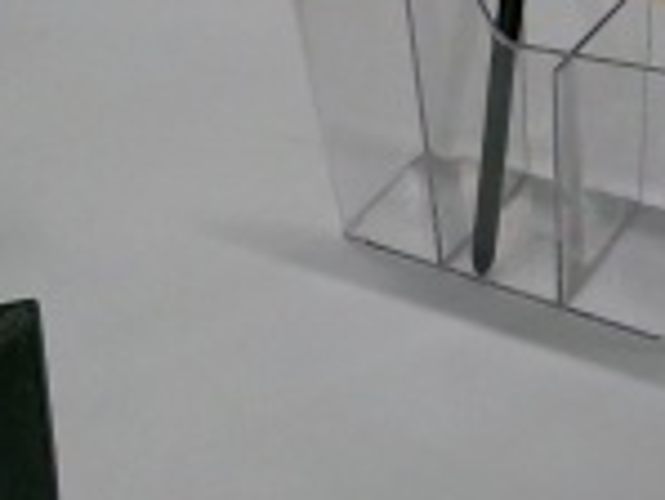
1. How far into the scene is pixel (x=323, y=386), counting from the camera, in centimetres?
27.9 centimetres
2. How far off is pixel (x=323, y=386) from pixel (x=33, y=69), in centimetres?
27.6 centimetres
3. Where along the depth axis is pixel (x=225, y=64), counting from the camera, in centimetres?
44.7 centimetres
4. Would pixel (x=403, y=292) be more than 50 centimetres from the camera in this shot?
no
